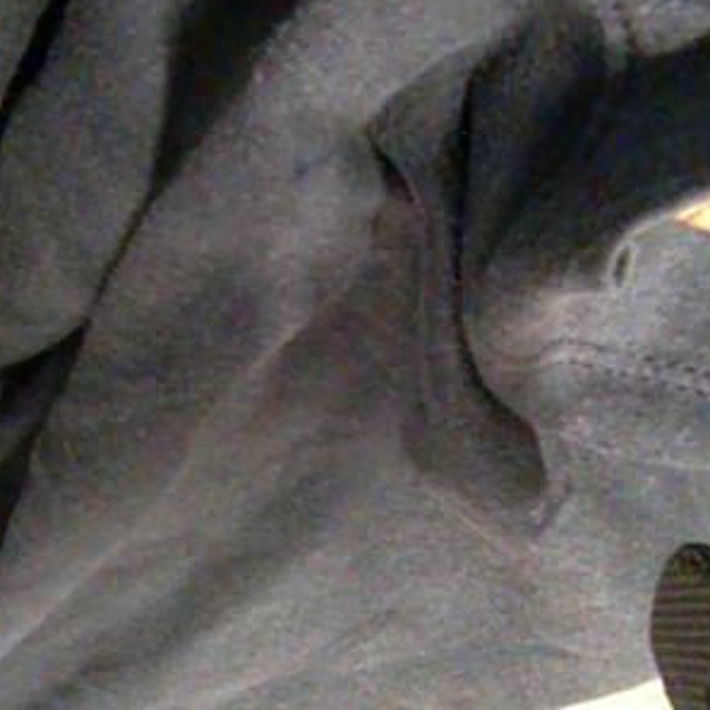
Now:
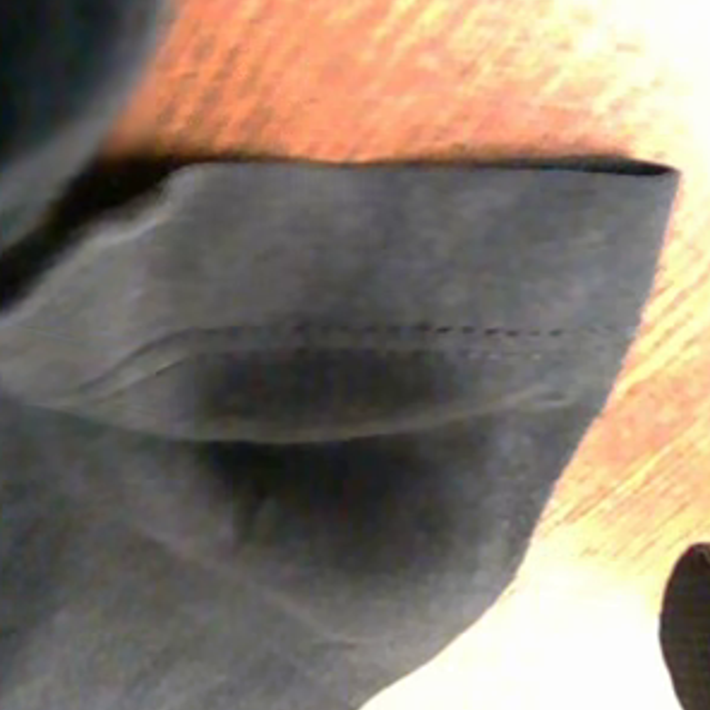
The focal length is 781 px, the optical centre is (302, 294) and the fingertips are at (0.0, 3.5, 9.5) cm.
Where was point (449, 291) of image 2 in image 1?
out of view
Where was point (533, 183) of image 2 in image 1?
out of view
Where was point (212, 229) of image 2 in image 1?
[623, 262]
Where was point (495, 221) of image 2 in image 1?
out of view
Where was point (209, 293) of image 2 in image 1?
[601, 313]
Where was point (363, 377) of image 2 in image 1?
[692, 414]
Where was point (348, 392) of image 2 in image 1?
[678, 423]
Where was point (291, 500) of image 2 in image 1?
[588, 502]
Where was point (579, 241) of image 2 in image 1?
out of view
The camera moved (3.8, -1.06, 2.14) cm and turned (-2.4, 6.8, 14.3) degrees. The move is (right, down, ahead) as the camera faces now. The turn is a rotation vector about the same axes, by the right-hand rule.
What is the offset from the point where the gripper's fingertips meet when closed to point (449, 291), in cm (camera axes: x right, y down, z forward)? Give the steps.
Match in image 1: out of view, so can't triangulate
Estimated depth ≈ 9.7 cm
Right of the camera = (x - centre x) * depth / focal length = (449 - 302) * 9.7 / 781 = 1.8 cm
Down from the camera = (y - centre y) * depth / focal length = (291 - 294) * 9.7 / 781 = 0.0 cm
From the fingertips = (right, down, depth) - fingertips = (1.8, 0.0, 9.7) - (0.0, 3.5, 9.5) = (1.8, -3.5, 0.2) cm
Would the fingertips close on that exact spot? no
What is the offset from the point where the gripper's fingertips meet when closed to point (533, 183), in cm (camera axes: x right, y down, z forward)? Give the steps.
Match in image 1: out of view, so can't triangulate
Estimated depth ≈ 9.2 cm
Right of the camera = (x - centre x) * depth / focal length = (533 - 302) * 9.2 / 781 = 2.7 cm
Down from the camera = (y - centre y) * depth / focal length = (183 - 294) * 9.2 / 781 = -1.3 cm
From the fingertips = (right, down, depth) - fingertips = (2.7, -1.3, 9.2) - (0.0, 3.5, 9.5) = (2.7, -4.8, -0.3) cm
Would the fingertips close on that exact spot? no
